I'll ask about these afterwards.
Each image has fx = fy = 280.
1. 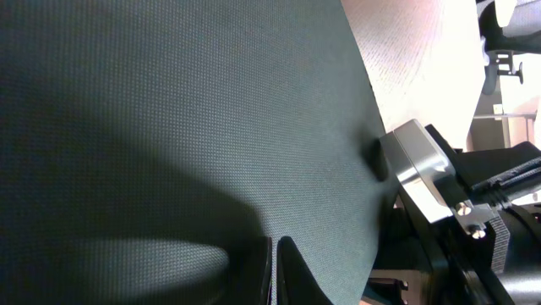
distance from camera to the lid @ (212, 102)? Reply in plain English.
In camera coordinates, the lid @ (212, 102) has a depth of 7.4 centimeters.

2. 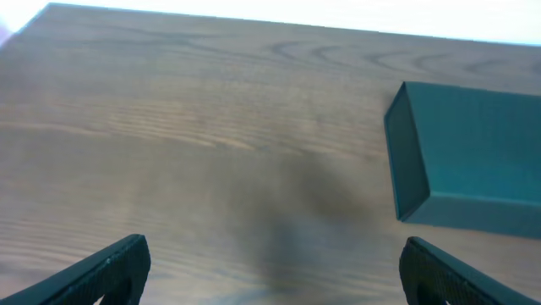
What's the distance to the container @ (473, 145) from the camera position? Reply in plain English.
The container @ (473, 145) sits 31.6 centimeters from the camera.

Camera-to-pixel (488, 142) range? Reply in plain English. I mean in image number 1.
The camera depth at pixel (488, 142) is 330.5 centimeters.

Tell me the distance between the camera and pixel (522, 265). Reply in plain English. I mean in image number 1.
The depth of pixel (522, 265) is 14.4 centimeters.

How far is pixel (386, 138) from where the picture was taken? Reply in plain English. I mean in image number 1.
From the lens, pixel (386, 138) is about 15.1 centimeters away.

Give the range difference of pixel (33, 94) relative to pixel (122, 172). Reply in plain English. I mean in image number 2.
The camera's distance to pixel (33, 94) is greater than its distance to pixel (122, 172) by 7.6 centimeters.

